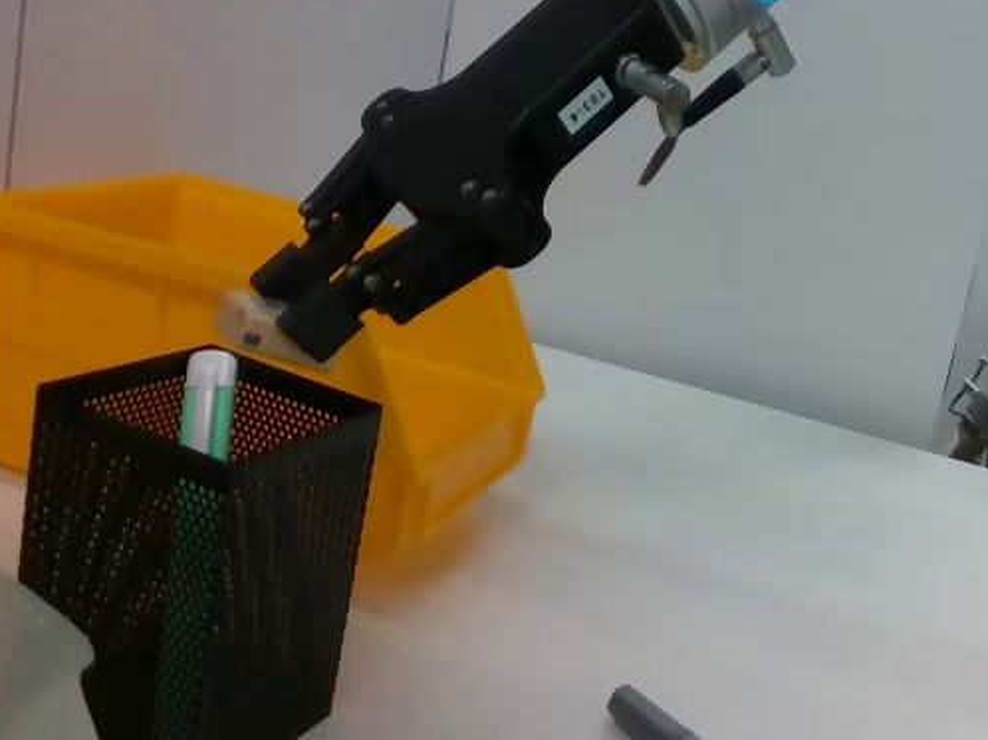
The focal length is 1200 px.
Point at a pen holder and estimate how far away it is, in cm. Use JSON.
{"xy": [203, 570], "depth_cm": 32.6}
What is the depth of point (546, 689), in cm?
44.1
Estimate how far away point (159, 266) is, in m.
0.475
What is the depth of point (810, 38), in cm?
82.2
